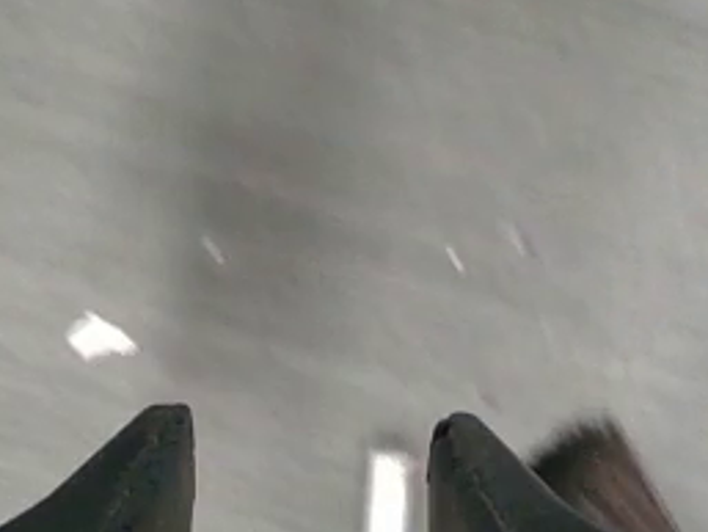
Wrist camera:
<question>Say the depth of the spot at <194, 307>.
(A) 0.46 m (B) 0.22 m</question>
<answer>(B) 0.22 m</answer>
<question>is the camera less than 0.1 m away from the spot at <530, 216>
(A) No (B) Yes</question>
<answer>(A) No</answer>
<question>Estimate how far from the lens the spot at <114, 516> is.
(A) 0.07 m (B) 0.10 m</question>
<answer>(B) 0.10 m</answer>
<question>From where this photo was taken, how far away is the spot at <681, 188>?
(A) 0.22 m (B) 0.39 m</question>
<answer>(A) 0.22 m</answer>
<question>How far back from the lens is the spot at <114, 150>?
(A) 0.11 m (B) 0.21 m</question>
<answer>(B) 0.21 m</answer>
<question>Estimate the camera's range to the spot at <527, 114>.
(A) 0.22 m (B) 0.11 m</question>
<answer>(A) 0.22 m</answer>
